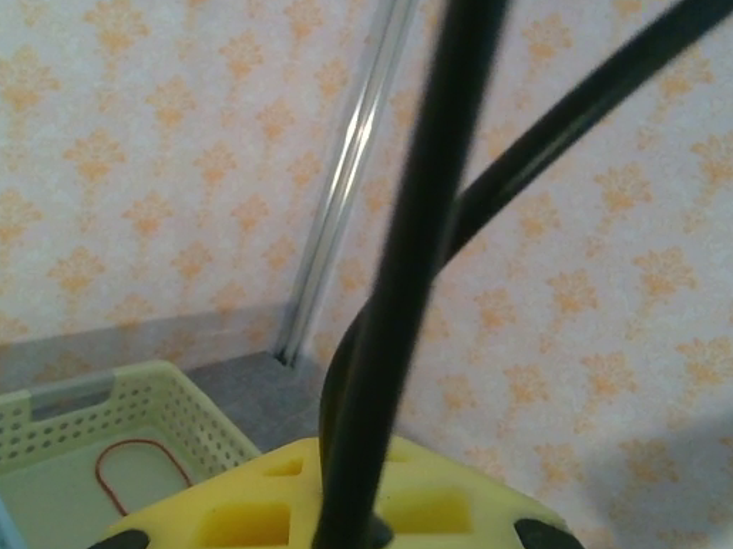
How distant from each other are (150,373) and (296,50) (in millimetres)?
398

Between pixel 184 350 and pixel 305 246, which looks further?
pixel 305 246

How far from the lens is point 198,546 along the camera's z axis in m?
0.063

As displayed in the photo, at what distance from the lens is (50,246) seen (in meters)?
0.526

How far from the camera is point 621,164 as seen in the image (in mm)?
586

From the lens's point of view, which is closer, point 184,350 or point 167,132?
point 167,132

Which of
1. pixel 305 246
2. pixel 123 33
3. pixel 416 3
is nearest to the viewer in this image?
pixel 123 33

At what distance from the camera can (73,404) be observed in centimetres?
52.9

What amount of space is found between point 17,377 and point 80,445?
99 millimetres

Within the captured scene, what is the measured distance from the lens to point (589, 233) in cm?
61.2

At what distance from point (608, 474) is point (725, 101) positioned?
1.304ft

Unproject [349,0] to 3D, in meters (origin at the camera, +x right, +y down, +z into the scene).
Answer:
(-0.021, -0.330, 0.660)

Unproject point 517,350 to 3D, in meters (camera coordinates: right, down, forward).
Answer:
(0.178, 0.090, 0.675)

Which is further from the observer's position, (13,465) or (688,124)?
(688,124)

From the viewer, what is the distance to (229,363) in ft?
2.573

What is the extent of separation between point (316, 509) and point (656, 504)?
651 mm

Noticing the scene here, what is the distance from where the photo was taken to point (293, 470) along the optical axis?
3.15 inches

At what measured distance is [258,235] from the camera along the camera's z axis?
0.736 meters

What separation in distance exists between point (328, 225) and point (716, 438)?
51.6 cm

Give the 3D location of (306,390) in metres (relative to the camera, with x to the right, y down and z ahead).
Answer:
(-0.084, 0.162, 0.789)

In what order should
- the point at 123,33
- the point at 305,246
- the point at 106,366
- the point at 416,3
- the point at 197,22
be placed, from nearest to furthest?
the point at 123,33
the point at 197,22
the point at 106,366
the point at 416,3
the point at 305,246

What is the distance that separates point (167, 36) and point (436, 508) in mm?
549

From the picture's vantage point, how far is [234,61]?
58.2 centimetres
